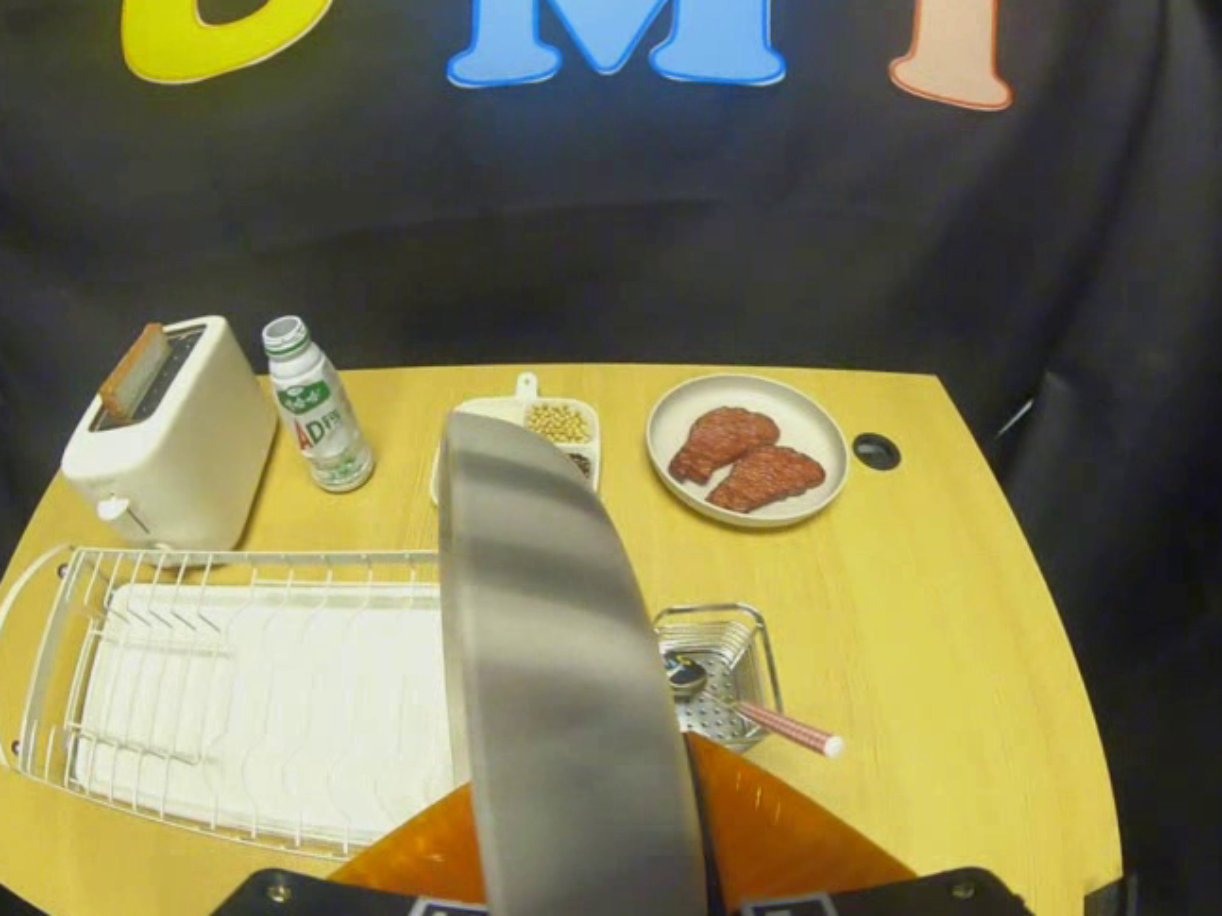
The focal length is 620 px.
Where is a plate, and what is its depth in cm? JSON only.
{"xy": [718, 390], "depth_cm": 65.3}
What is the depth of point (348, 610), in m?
0.464
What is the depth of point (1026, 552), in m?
0.550
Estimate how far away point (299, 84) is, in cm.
41.2
